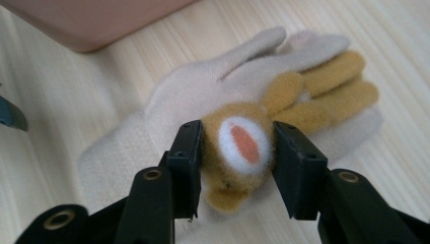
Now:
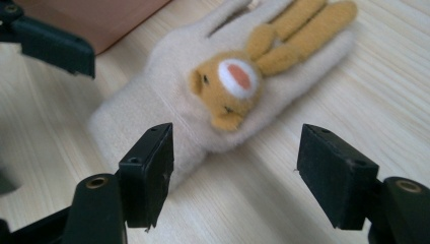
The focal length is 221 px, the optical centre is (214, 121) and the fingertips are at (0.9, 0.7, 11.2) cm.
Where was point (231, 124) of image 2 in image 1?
[229, 205]
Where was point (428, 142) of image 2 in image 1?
out of view
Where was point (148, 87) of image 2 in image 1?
[146, 136]
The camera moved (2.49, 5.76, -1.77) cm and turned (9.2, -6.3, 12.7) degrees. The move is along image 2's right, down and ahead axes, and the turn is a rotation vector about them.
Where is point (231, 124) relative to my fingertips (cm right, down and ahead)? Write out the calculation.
Same point in image 1: (229, 205)
Lens distortion: small
Without the rotation = (229, 205) rotated by (-9.2, 6.3, -12.7) degrees = (280, 242)
Parallax in y = 242 - 124 = 118 px
Pixels from centre = 242 - 121 = 121 px
Depth = (focal length * move down - pixels from centre * move ahead) / parallax = (221 * 5.76 - 121 * (-1.77)) / 118 = (1272.96 - (-214.17)) / 118 = 1487.13 / 118 = 12.6 cm
Right of the camera = (x - centre x) * depth / focal length = (231 - 214) * 12.6 / 221 = 1.0 cm
Down from the camera = (y - centre y) * depth / focal length = (124 - 121) * 12.6 / 221 = 0.2 cm
Offset = (right, down, depth) - fingertips = (1.0, 0.2, 12.6) - (0.9, 0.7, 11.2) = (0.1, -0.5, 1.4) cm
If I closed now, would that point be between the fingertips? maybe
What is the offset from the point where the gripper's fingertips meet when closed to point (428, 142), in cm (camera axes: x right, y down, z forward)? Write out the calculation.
Same point in image 1: out of view, so can't triangulate
Depth ≈ 13.3 cm
Right of the camera = (x - centre x) * depth / focal length = (428 - 214) * 13.3 / 221 = 12.9 cm
Down from the camera = (y - centre y) * depth / focal length = (142 - 121) * 13.3 / 221 = 1.3 cm
Offset = (right, down, depth) - fingertips = (12.9, 1.3, 13.3) - (0.9, 0.7, 11.2) = (12.0, 0.6, 2.1) cm
If I closed now, would that point be between the fingertips? no
